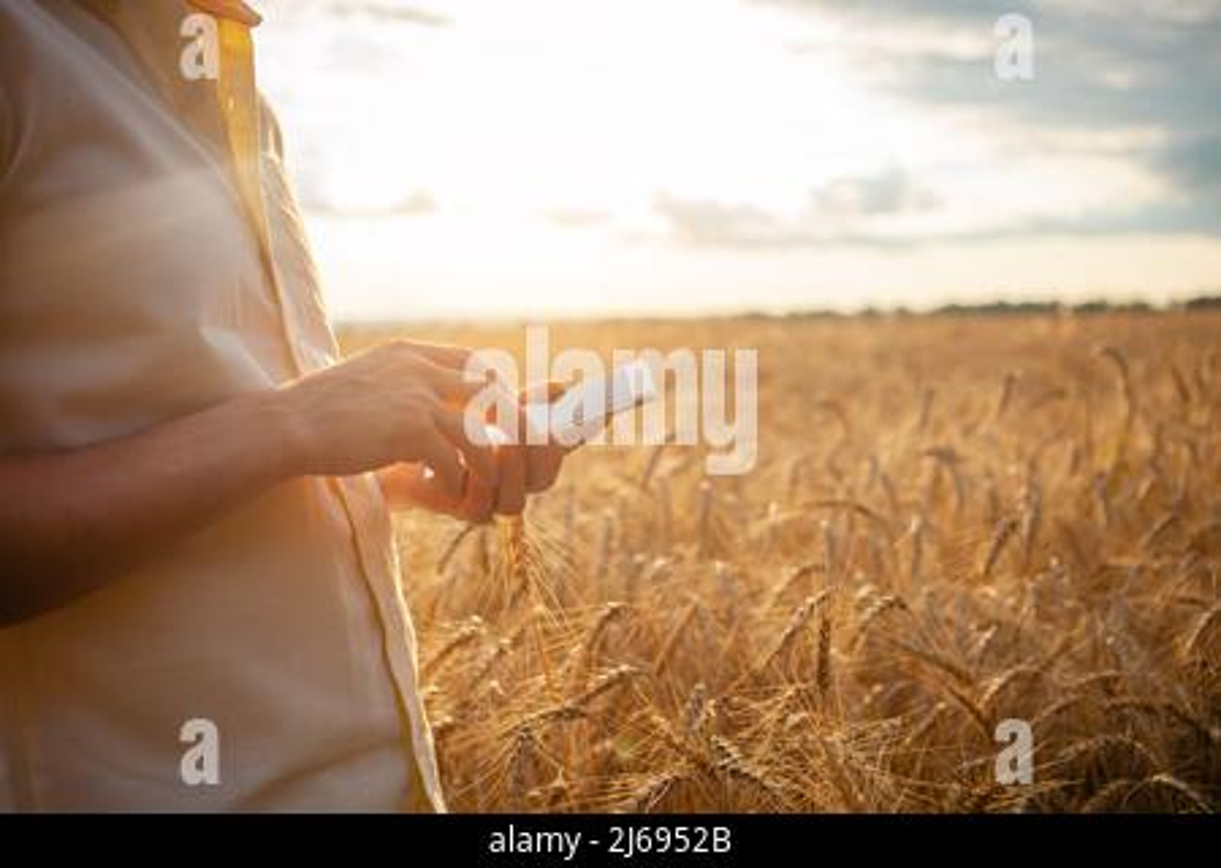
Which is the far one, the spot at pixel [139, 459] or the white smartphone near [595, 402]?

the white smartphone near [595, 402]

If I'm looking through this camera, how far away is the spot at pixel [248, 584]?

roughly 1.01m

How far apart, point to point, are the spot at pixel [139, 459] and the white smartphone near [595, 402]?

roughly 0.28m

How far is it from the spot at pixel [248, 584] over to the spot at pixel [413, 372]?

roughly 0.15m

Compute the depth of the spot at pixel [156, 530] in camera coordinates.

roughly 0.96m

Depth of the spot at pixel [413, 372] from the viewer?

roughly 1.04m

